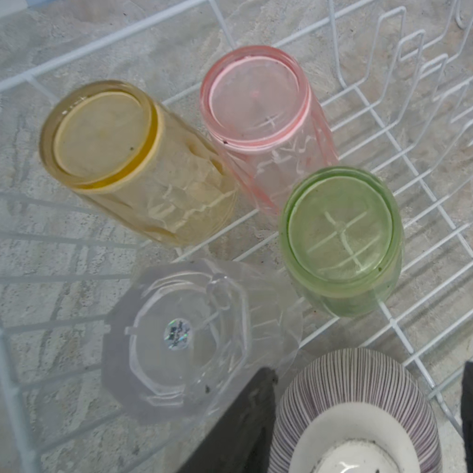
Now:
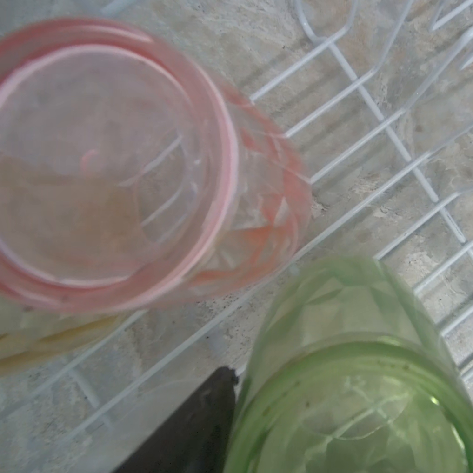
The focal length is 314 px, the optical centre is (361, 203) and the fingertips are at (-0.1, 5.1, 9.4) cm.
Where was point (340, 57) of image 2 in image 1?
[360, 93]
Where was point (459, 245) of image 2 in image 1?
[450, 229]
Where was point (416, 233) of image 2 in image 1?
[419, 221]
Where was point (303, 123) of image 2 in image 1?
[336, 126]
